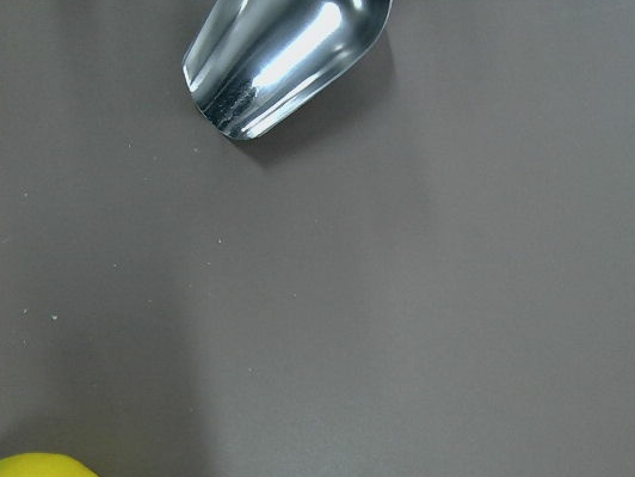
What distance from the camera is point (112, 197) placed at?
363 mm

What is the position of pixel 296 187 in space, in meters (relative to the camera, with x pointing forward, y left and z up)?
(0.366, 0.014, 0.034)

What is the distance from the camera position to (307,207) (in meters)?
0.365

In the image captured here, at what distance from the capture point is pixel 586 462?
0.359 meters

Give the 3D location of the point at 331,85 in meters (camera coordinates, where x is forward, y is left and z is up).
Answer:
(0.370, -0.009, 0.102)

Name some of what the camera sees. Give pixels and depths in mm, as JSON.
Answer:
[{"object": "metal scoop", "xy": [293, 43], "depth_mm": 349}]

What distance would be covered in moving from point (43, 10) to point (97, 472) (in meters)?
0.306

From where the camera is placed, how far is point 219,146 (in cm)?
36.6

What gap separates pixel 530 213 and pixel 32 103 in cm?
33.7

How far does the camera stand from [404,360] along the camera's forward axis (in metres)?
0.361

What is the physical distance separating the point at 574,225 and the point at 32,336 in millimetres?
364

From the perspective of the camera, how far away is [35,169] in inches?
14.29

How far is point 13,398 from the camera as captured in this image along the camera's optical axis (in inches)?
13.97

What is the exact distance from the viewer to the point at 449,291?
1.195 feet

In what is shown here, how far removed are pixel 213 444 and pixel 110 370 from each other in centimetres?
8.2
